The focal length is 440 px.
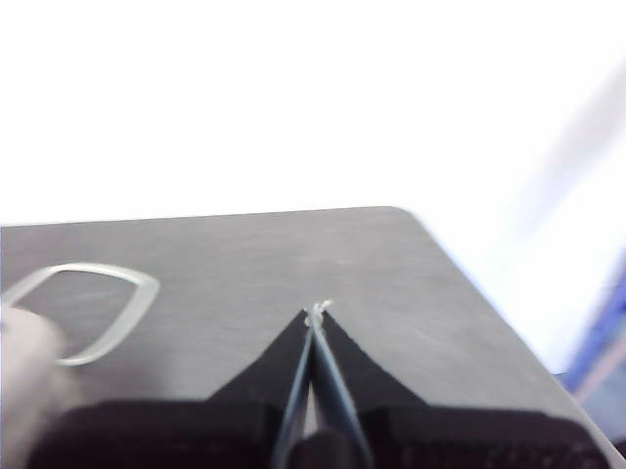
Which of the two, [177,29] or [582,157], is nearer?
[177,29]

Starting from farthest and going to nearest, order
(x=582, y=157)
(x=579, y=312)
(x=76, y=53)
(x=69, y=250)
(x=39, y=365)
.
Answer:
(x=579, y=312) > (x=582, y=157) > (x=69, y=250) > (x=76, y=53) > (x=39, y=365)

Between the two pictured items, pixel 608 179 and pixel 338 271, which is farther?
pixel 608 179

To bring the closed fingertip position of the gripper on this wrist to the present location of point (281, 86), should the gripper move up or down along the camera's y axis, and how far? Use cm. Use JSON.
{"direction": "up", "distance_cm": 25.5}

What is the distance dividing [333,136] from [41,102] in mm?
434

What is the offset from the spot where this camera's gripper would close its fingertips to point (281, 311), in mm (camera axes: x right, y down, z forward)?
(-53, 79, 455)

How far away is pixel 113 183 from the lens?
709 millimetres

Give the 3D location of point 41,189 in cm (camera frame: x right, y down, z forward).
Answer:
(-43.2, -6.8, 68.6)

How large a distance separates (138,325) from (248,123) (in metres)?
0.35

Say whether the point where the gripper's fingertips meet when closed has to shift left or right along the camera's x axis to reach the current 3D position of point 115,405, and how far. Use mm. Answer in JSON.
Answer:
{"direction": "left", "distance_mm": 26}

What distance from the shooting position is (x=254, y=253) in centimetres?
69.4

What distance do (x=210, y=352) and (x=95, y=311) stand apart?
16.4 cm

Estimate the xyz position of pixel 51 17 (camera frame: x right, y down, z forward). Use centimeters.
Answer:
(-35.2, -28.3, 57.6)

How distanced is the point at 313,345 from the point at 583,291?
4.122ft

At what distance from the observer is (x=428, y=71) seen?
0.73 m

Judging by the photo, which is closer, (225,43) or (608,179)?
(225,43)

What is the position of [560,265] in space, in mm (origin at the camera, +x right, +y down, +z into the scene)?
(581, 78, 1072)

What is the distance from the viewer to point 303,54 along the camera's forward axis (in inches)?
26.46

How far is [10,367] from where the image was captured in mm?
261

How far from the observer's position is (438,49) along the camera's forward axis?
712 millimetres

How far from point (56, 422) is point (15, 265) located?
0.43 meters

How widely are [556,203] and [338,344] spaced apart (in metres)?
0.98

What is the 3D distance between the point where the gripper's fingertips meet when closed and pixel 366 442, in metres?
0.07

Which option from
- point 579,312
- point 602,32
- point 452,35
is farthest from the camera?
point 579,312

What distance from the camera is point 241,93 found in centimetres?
68.1

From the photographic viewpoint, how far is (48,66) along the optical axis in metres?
0.60

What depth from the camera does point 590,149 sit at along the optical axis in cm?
88.8
